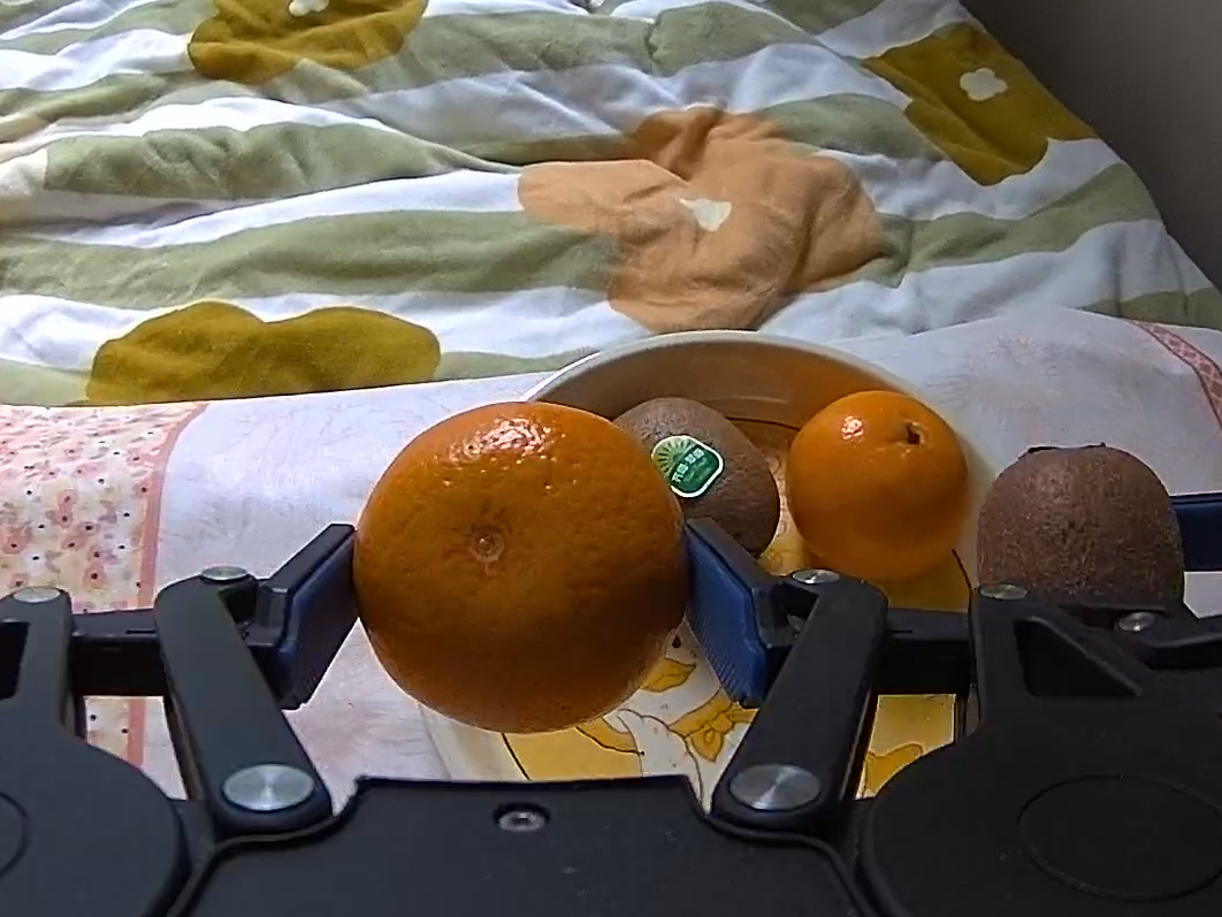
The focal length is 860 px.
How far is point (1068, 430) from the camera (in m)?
0.30
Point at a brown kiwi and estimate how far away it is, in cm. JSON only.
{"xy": [742, 495], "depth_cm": 24.2}
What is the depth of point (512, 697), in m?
0.12
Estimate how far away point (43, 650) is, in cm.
8.0
